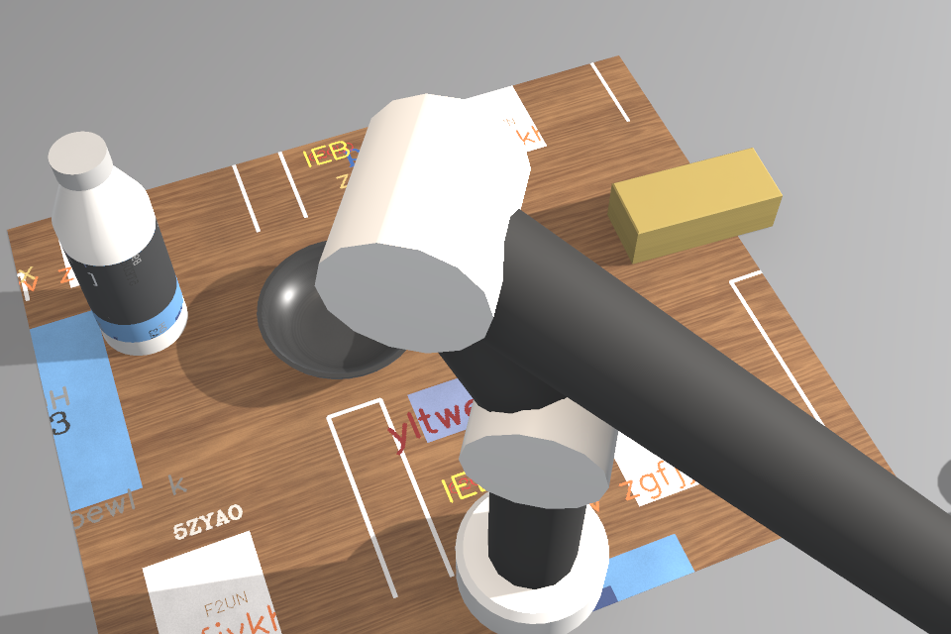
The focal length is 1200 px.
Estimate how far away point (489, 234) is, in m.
0.398
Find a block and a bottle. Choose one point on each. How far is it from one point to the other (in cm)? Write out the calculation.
Block: at (693, 205), depth ≈ 76.1 cm
Bottle: at (115, 248), depth ≈ 65.0 cm
Gap across the image ≈ 33.6 cm
Depth gap = 76.1 − 65.0 = 11.1 cm
Total distance = √(gap across the image² + depth gap²) = √(33.6² + 11.1²) = 35.4 cm
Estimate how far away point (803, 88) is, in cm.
86.6
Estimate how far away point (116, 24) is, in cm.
90.1
